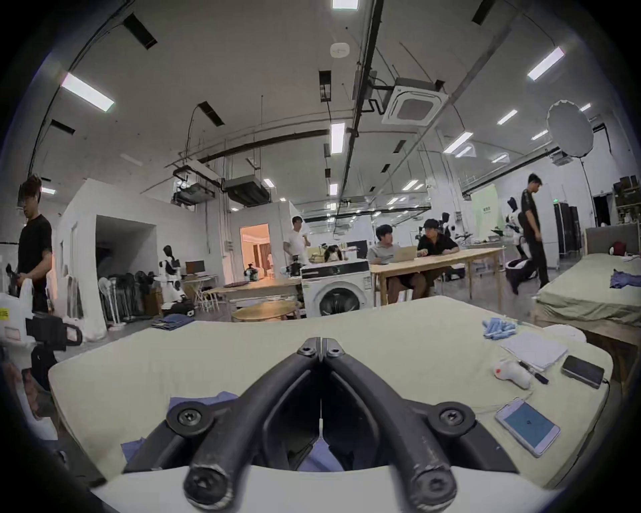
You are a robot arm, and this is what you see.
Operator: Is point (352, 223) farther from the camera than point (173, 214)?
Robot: yes
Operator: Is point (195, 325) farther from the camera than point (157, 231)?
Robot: no
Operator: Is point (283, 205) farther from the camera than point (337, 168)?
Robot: no
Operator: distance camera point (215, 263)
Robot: 5.75 m
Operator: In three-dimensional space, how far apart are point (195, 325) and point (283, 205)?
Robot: 6.04 m
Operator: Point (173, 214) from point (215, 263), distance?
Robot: 2.13 m
